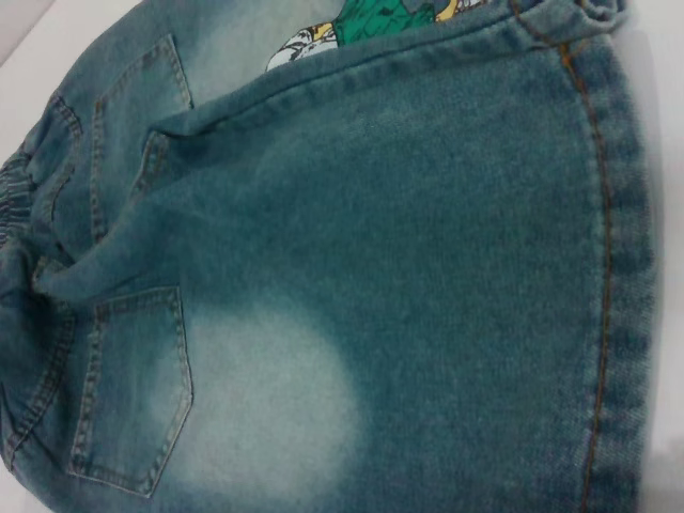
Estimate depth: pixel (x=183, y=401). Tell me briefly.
Roughly 34.4 centimeters from the viewpoint.
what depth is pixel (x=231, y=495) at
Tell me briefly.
Maybe 30.9 centimeters.
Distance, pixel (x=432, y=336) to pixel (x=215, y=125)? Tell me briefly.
That's roughly 16.3 centimeters.
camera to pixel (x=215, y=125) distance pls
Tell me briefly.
Close to 32.7 centimeters.
